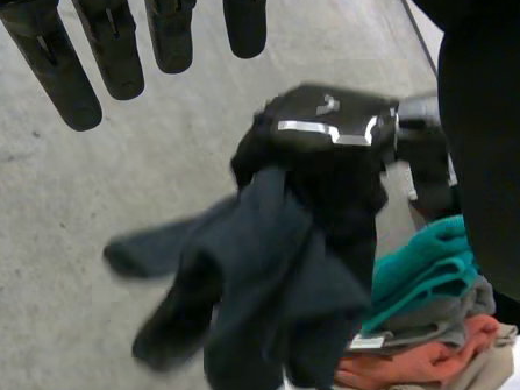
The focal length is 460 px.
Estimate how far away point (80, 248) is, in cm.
70.9
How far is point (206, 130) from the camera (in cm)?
100.9
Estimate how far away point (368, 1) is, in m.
2.07
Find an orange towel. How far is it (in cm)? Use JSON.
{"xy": [431, 361], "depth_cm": 54.1}
